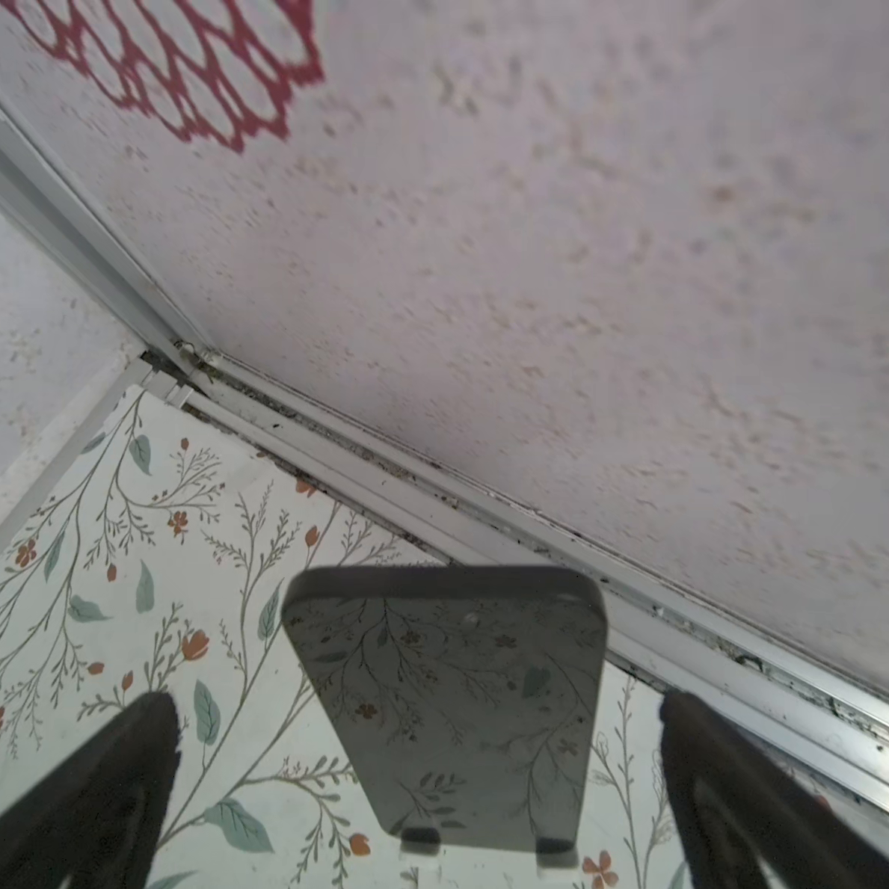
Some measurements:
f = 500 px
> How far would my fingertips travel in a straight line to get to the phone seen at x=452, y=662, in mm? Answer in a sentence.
The separation between the fingertips and the phone seen at x=452, y=662 measures 19 mm.
